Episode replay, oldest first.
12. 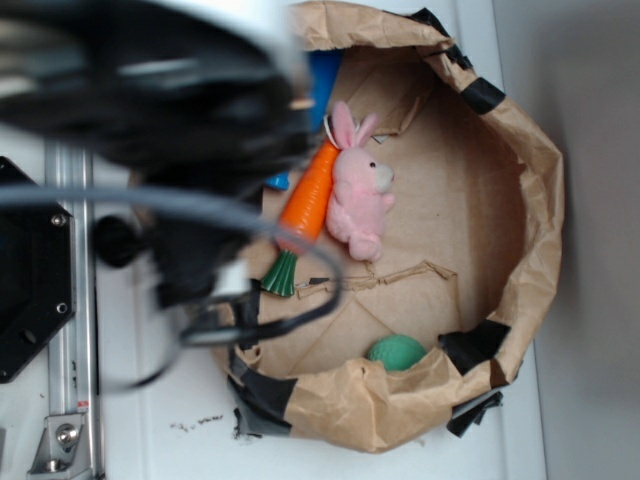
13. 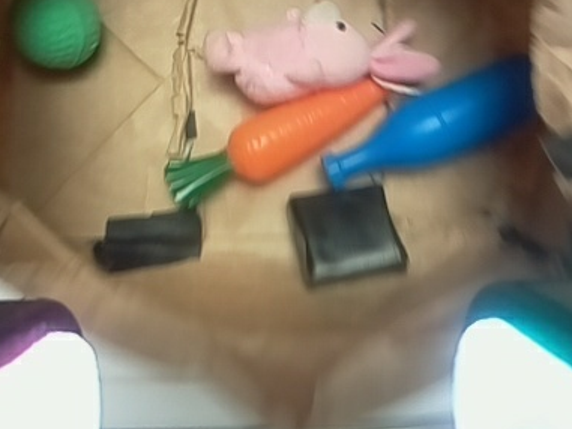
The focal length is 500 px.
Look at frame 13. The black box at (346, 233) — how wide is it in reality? ~4.7 cm
